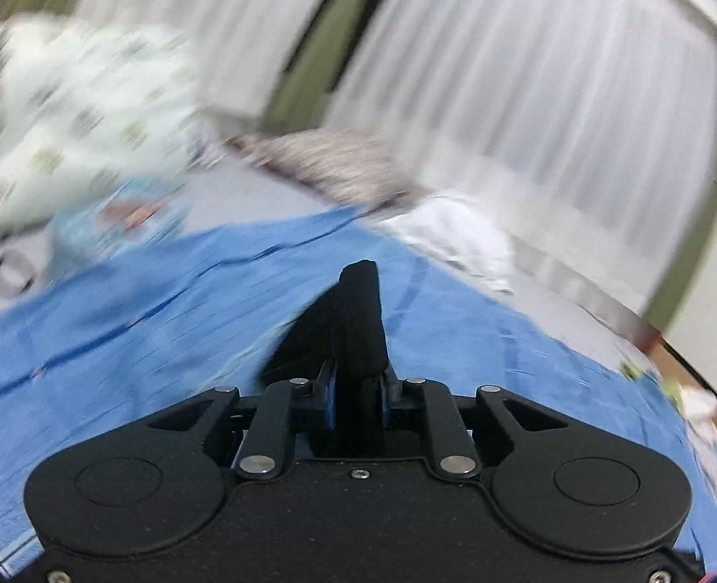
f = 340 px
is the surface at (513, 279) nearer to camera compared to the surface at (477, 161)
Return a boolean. True
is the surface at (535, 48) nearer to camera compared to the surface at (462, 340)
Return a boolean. False
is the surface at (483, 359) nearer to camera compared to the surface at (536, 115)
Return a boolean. True
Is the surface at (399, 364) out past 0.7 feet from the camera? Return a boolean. True
